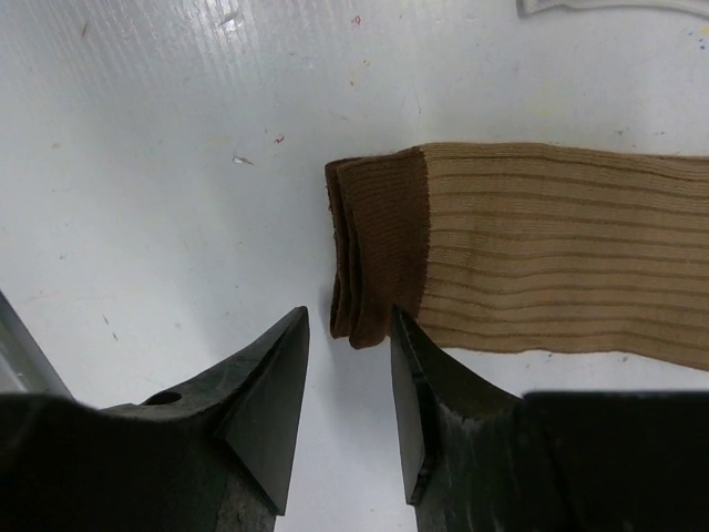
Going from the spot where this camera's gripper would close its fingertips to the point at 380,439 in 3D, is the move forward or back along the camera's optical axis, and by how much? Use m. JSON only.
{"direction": "forward", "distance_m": 0.050}

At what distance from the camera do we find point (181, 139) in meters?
0.143

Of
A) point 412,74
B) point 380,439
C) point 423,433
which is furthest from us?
point 380,439

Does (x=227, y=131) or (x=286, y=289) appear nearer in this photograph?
(x=227, y=131)

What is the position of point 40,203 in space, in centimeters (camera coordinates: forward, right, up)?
(15.3, -11.5, 2.1)

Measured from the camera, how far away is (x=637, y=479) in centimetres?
3.0

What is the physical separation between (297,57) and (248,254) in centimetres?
6.9

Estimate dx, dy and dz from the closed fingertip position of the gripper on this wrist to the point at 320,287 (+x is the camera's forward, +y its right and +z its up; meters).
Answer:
(0.017, -0.011, 0.009)

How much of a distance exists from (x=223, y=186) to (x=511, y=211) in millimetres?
98

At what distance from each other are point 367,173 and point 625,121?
8.6 cm

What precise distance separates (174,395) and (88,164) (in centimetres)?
10.7

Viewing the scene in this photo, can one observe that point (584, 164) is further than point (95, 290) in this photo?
No

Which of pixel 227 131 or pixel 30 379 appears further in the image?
pixel 30 379

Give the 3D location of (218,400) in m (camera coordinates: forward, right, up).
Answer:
(0.074, -0.025, -0.023)

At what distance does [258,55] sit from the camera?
13.2 cm

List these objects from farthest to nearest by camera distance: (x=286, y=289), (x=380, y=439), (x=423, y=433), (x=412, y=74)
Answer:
(x=380, y=439), (x=286, y=289), (x=412, y=74), (x=423, y=433)

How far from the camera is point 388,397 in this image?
0.618 feet

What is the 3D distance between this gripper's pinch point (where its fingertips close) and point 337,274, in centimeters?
1.8

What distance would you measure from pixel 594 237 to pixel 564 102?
48 millimetres

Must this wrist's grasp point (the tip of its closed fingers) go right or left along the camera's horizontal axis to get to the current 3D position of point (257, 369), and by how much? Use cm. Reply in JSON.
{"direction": "left", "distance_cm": 1.7}

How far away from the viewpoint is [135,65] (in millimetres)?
133

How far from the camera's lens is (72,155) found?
0.477ft

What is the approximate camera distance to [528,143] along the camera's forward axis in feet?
0.466

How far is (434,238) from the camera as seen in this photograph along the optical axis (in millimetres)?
146

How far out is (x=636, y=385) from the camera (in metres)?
0.185

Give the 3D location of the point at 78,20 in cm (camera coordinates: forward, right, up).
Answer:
(12.8, -8.5, 7.3)

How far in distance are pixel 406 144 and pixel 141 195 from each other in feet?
0.306
